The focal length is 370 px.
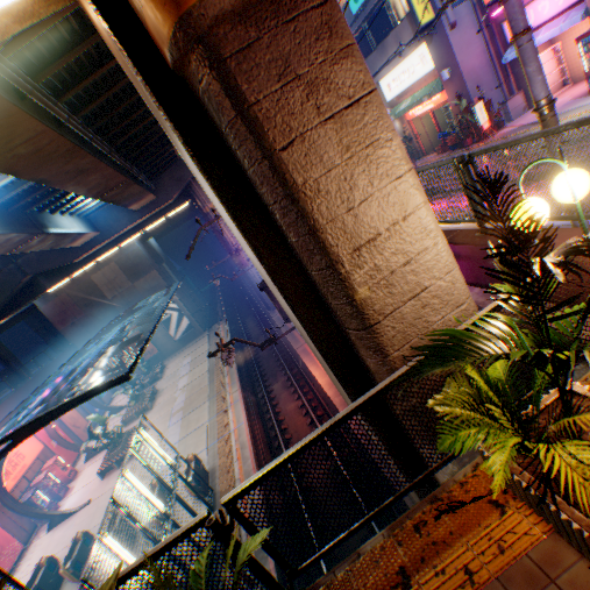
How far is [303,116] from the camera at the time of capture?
3.47m

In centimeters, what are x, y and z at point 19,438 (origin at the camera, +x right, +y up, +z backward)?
(-1040, -547, -1424)

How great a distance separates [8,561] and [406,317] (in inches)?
1077

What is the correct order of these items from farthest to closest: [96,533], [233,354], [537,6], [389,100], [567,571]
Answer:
[389,100], [96,533], [537,6], [233,354], [567,571]

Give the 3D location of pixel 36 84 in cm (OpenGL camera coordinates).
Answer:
(-705, 572, -1100)

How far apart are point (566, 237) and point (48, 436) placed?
115 ft

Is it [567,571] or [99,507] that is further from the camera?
[99,507]

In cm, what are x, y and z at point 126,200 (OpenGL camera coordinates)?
(-1129, 623, -2616)

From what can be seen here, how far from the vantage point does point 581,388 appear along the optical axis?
9.94 ft

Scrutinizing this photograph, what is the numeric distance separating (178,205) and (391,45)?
69.2 ft

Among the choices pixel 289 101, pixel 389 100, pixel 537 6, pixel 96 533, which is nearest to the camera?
pixel 289 101

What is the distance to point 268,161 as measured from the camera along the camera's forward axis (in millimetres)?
3495

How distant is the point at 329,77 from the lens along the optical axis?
11.4 ft

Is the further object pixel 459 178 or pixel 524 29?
pixel 459 178

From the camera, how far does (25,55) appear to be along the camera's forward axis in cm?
1064

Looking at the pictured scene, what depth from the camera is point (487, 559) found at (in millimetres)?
2696

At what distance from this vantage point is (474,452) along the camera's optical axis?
453 cm

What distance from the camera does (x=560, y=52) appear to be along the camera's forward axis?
17.6 meters

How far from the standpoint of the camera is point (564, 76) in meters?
18.1

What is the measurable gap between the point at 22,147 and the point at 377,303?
38.6ft

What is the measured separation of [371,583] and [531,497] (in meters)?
1.53

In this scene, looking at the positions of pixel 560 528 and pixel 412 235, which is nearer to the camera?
pixel 560 528

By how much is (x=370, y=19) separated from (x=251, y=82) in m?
24.3
